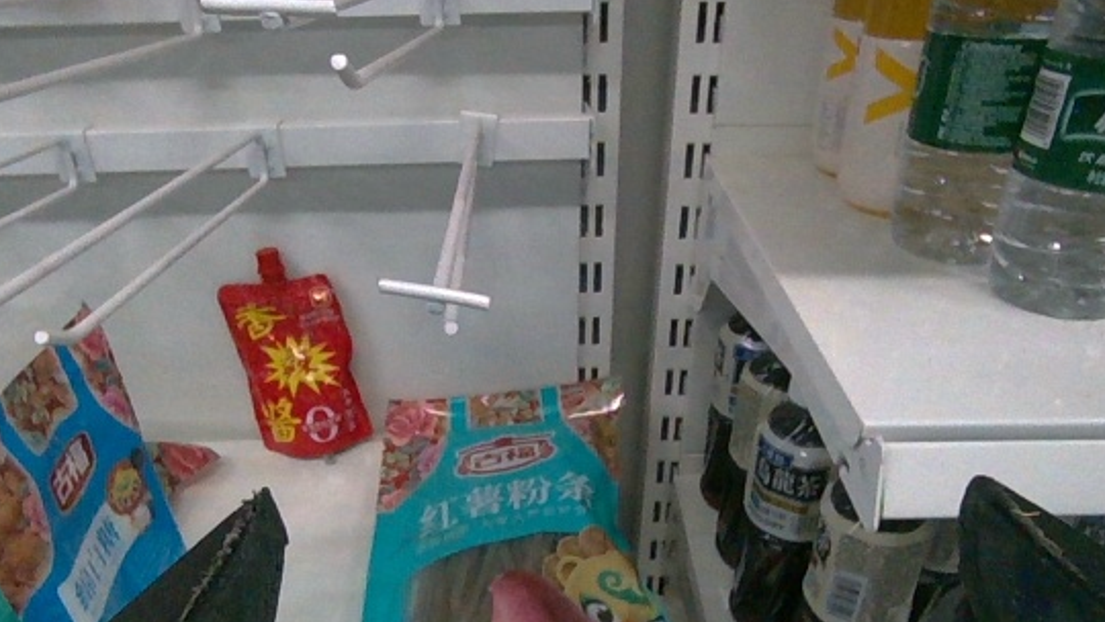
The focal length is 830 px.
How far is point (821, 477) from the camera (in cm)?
50.5
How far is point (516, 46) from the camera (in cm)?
56.5
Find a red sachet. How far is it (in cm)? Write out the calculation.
Pixel: (285, 322)
Edge pixels: (263, 251), (328, 456)
Size in pixels = sqrt((328 - 263)^2 + (456 - 251)^2) = 215 px
Real size ≈ 17.8 cm
Depth = focal length * real size / size in pixels = 830 * 17.8 / 215 = 68.7 cm
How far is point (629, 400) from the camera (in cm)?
74.0
